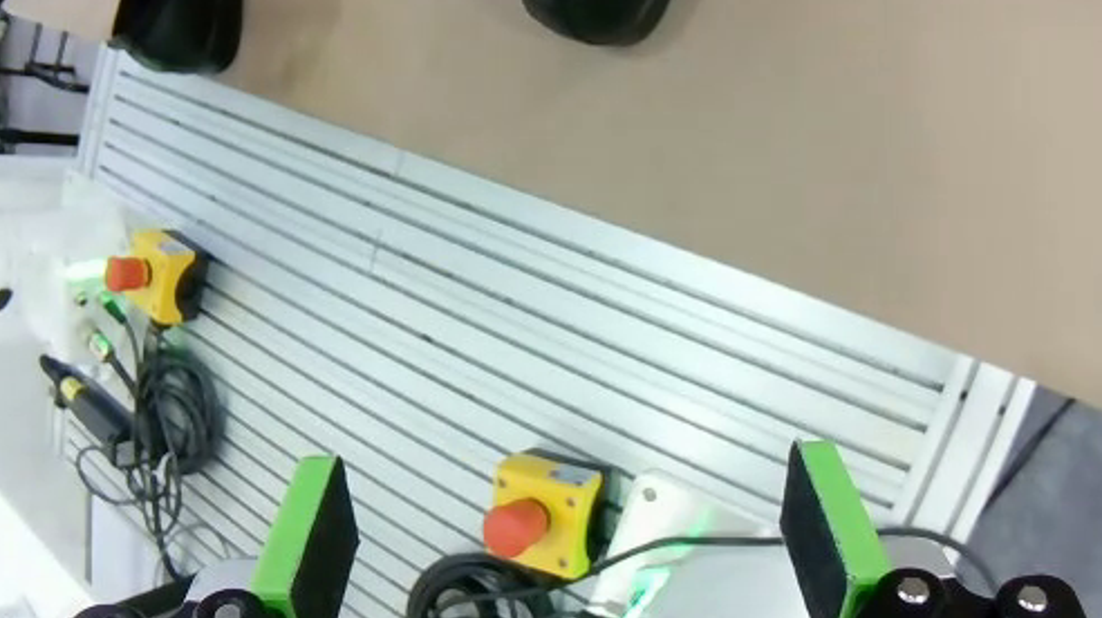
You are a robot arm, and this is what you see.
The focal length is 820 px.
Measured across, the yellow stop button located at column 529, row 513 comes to 7.1 centimeters.
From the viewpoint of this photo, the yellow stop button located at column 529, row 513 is 55.8 centimeters away.
